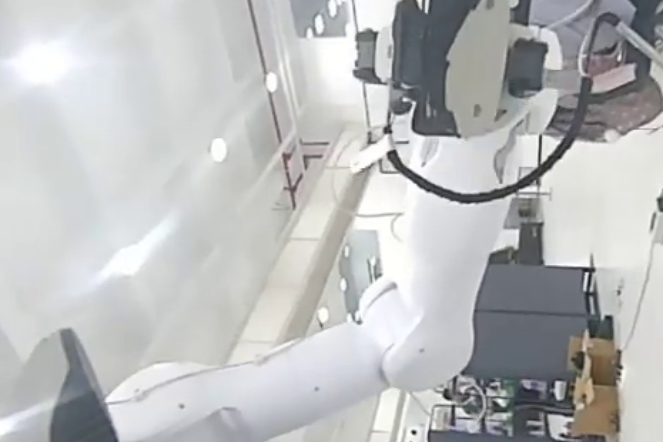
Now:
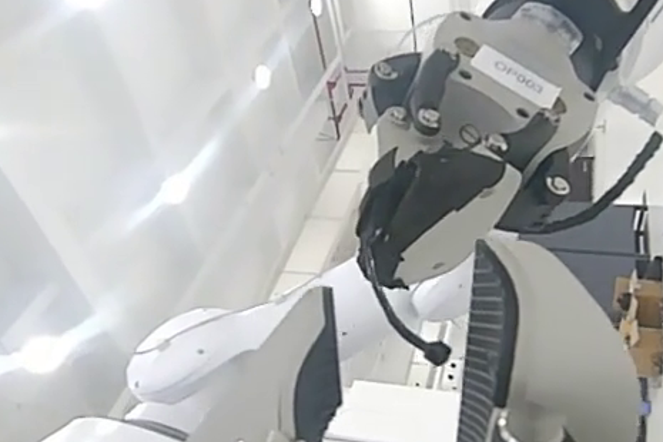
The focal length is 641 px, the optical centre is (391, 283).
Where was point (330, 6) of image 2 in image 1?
[284, 82]
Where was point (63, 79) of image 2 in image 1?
[14, 151]
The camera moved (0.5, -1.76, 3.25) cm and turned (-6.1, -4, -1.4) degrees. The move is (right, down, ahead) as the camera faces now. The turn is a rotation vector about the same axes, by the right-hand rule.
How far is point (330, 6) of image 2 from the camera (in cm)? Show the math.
Same point in image 1: (284, 82)
Lens distortion: small
Corrected for the turn = (284, 82) rotated by (6.1, 4, 1.4) degrees = (332, 4)
Shift in x = 332 - 330 = 2 px, too small to triangulate
Estimated depth ≈ 761.1 cm
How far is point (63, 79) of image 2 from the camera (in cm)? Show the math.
Same point in image 1: (14, 151)
Lens distortion: small
Corrected for the turn = (14, 151) rotated by (6.1, 4, 1.4) degrees = (66, 76)
Shift in x = 66 - 63 = 3 px, too small to triangulate
Estimated depth ≈ 441.9 cm
